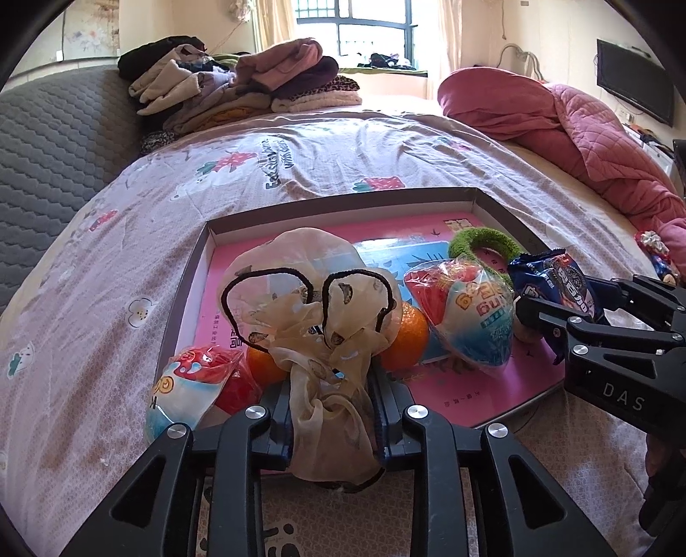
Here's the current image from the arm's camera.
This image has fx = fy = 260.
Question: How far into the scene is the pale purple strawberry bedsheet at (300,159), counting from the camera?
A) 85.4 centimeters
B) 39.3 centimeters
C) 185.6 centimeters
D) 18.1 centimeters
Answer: B

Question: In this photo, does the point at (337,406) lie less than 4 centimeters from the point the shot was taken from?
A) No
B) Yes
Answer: A

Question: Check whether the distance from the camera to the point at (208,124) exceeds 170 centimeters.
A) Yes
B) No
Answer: B

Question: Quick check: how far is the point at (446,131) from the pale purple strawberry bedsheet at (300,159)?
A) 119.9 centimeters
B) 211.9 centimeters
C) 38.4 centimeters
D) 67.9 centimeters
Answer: C

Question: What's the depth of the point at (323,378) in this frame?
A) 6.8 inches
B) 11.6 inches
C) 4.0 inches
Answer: C

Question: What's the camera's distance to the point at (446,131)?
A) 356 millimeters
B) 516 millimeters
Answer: B

